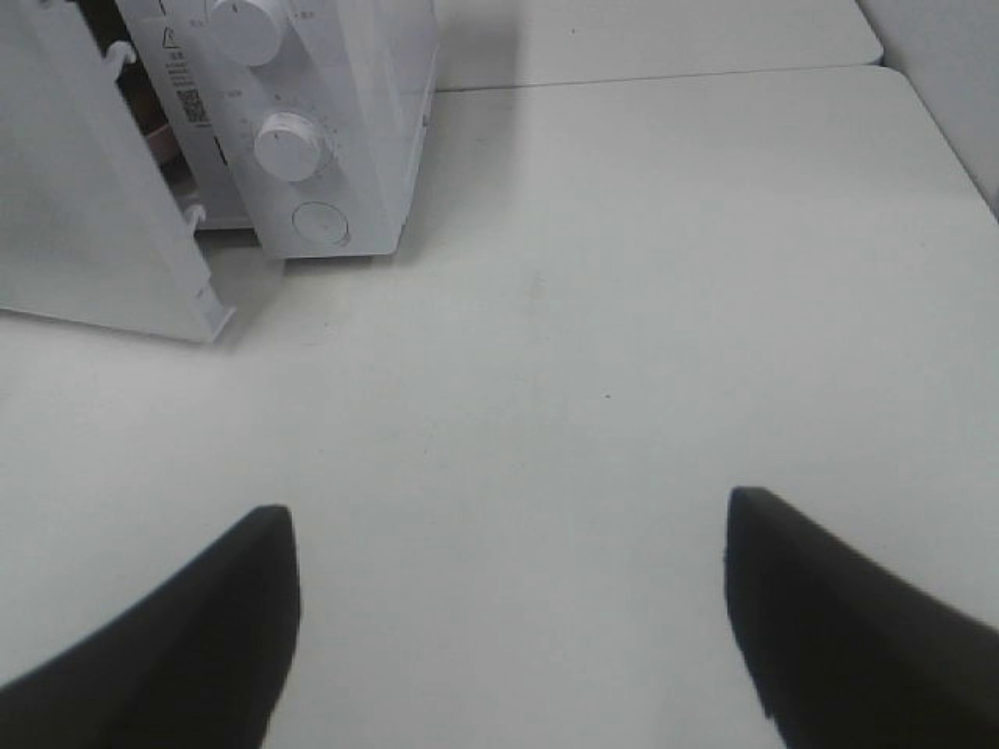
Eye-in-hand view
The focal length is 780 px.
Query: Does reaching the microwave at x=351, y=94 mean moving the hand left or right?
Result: left
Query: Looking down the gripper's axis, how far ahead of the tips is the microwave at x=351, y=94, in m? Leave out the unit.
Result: 0.365
